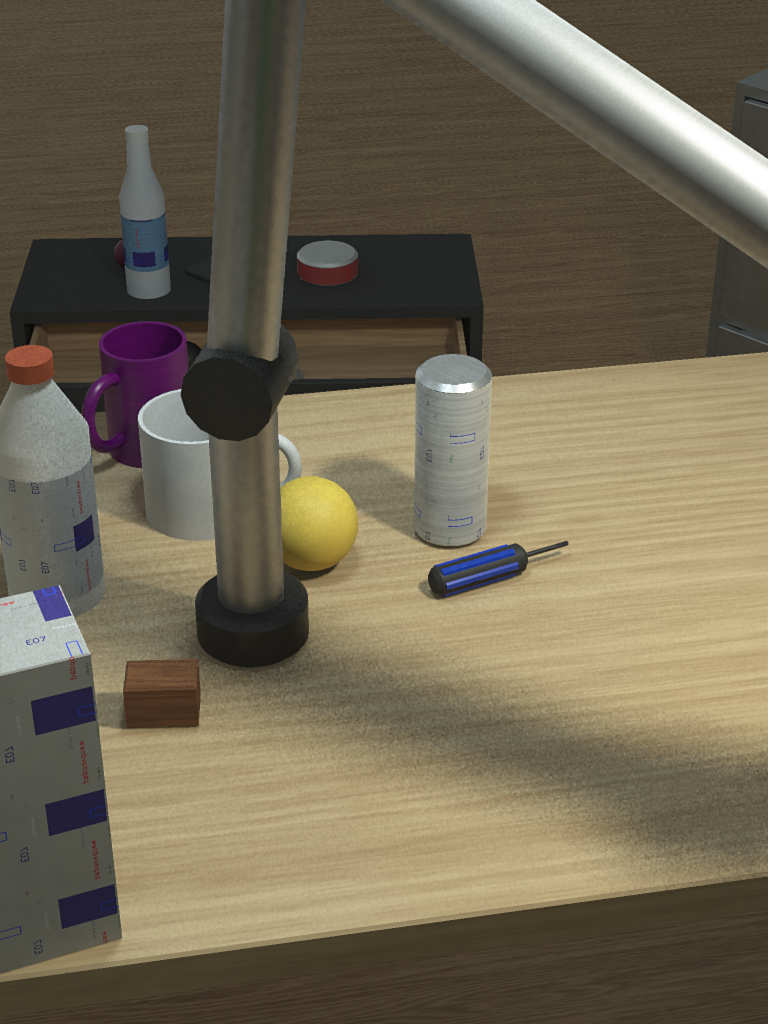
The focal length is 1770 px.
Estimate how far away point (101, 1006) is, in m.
2.001
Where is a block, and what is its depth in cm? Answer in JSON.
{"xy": [162, 693], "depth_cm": 109.7}
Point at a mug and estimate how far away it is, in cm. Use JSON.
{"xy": [133, 382], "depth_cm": 133.4}
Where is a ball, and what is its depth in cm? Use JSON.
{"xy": [316, 523], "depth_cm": 121.5}
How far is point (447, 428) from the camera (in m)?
1.224
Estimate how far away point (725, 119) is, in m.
4.364
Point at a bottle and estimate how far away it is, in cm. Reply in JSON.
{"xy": [47, 486], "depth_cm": 115.1}
